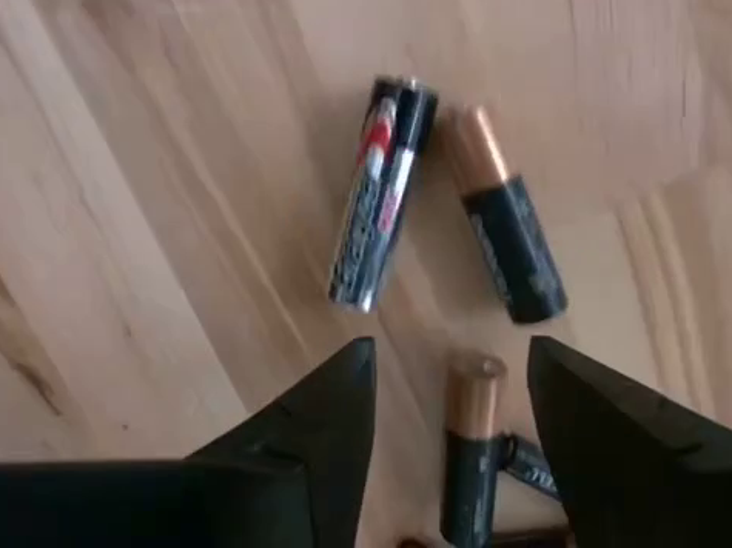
[request] Left/right offset of the dark battery at <399, 111> with respect to the end effector?
[reply] 1.3 cm left
[request] how much further forward from the gripper tips to the dark battery at <399, 111>
[reply] 1.5 cm
[request] For pointing straight at the dark battery at <399, 111>, is the needed shift up or down in the camera frame?
[reply] up
